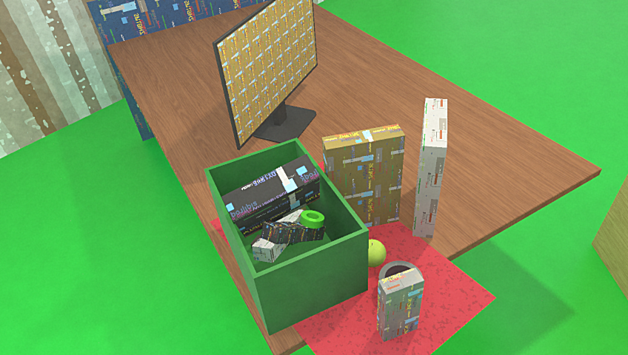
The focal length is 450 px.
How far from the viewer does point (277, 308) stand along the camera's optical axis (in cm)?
97.8

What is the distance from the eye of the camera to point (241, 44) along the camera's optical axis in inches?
50.17

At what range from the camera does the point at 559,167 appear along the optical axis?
1377 mm

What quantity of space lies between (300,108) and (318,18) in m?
0.87

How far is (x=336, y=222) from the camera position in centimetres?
111.5

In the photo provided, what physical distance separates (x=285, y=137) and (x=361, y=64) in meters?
0.59

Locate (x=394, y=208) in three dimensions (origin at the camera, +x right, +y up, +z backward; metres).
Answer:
(0.218, -0.085, -1.222)

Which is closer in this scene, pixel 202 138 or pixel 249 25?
pixel 249 25

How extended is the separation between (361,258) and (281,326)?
0.24 meters

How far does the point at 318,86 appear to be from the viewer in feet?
6.04

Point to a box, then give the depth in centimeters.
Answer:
(399,304), 91.6 centimeters

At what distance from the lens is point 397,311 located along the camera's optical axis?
0.93m

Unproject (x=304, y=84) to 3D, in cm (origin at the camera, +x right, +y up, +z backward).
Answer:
(-4.1, 38.4, -186.0)

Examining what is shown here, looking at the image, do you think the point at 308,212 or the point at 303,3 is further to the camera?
the point at 303,3

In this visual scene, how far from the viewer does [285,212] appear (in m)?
1.05

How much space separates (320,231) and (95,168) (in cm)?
187.4

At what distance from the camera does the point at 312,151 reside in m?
1.52

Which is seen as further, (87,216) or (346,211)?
(87,216)
